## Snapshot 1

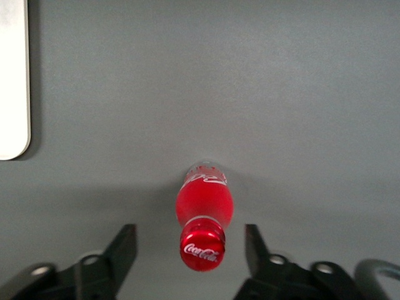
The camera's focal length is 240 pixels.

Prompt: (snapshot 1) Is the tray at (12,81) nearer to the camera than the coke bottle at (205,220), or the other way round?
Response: The coke bottle, I think.

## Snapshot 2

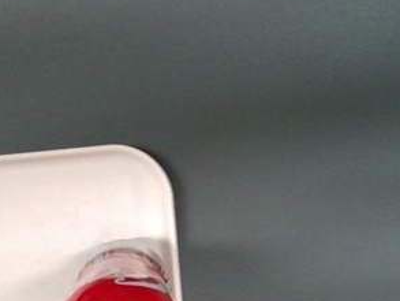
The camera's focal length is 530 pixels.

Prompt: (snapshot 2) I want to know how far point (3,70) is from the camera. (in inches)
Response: Estimated at 12.7 inches.

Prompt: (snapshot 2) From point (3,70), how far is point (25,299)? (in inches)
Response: 5.7 inches

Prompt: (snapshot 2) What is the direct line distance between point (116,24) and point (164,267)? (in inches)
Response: approx 6.0 inches

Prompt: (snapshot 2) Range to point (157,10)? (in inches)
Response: Point (157,10) sits about 13.2 inches away.

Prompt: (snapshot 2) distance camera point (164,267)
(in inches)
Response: That's 12.8 inches.

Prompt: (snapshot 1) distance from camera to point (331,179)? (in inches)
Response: Approximately 12.7 inches.

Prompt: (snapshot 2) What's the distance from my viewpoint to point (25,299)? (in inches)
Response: 12.4 inches from the camera.

